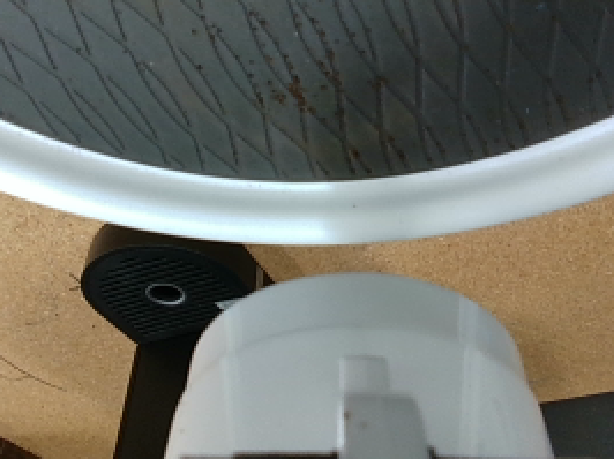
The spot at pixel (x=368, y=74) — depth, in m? 0.164 m.
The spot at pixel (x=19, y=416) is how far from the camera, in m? 0.744 m.
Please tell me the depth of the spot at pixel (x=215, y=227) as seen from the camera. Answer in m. 0.190 m.
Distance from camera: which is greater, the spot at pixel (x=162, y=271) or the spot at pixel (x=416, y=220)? The spot at pixel (x=162, y=271).
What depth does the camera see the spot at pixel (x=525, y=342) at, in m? 0.596 m.
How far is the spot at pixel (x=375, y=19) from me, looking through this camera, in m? 0.153 m.
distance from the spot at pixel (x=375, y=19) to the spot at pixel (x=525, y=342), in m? 0.494 m.
